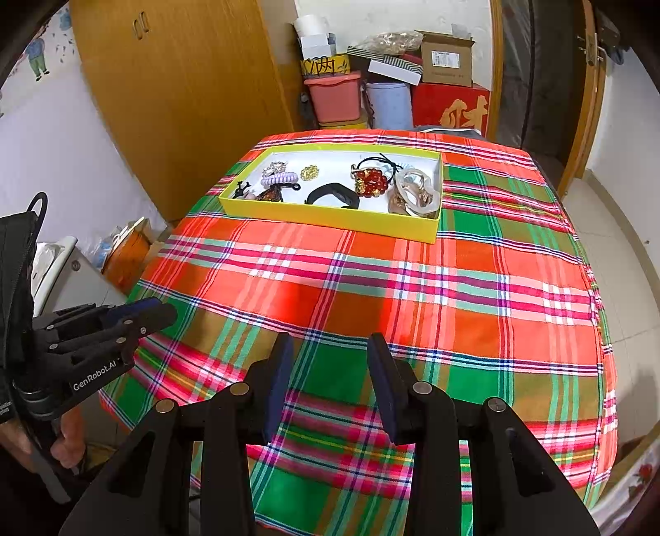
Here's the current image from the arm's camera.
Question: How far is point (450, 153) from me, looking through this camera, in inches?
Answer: The z-distance from the camera to point (450, 153) is 13.8 in.

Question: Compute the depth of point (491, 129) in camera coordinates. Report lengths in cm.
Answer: From the viewpoint of this photo, point (491, 129) is 95.2 cm away.

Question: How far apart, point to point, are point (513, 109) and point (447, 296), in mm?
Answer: The distance from point (513, 109) to point (447, 296) is 1812 mm.

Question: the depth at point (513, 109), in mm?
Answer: The depth of point (513, 109) is 1065 mm.

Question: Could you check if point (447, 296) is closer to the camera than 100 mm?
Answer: No.

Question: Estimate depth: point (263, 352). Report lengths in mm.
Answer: From the lens, point (263, 352) is about 205 mm away.

